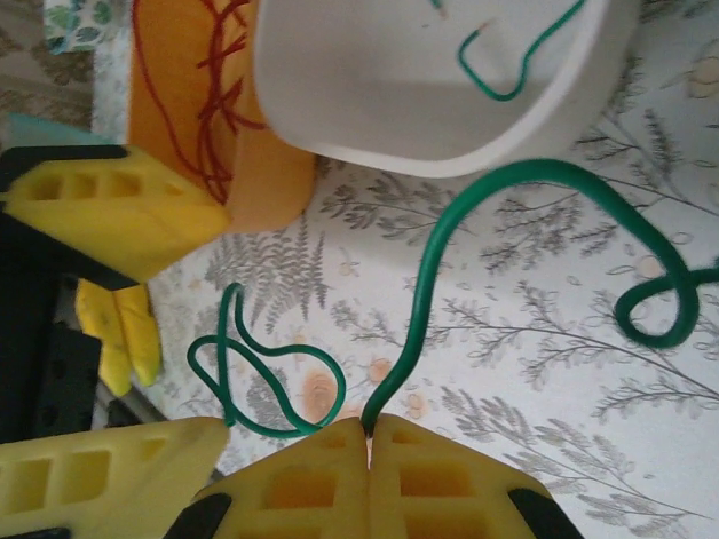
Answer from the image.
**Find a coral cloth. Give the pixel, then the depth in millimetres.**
I can't spot any coral cloth.

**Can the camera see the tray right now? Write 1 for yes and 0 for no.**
1

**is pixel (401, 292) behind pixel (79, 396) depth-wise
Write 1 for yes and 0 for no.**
1

